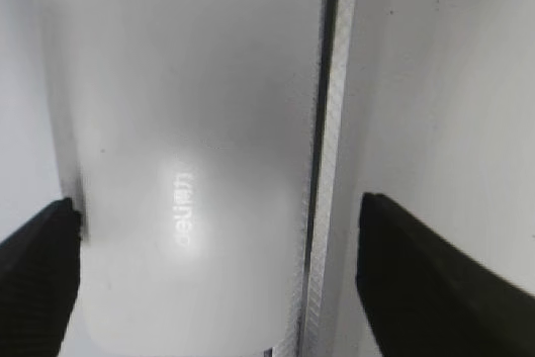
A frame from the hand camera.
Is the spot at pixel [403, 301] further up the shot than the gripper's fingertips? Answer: No.
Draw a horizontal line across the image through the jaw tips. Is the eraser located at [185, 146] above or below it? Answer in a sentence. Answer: The eraser located at [185, 146] appears above the jaw tips in the image.
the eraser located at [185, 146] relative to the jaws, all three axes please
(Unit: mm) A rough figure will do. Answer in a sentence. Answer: Reaching the eraser located at [185, 146] means the fingers travel 8 mm to the left, 19 mm up and 9 mm forward.
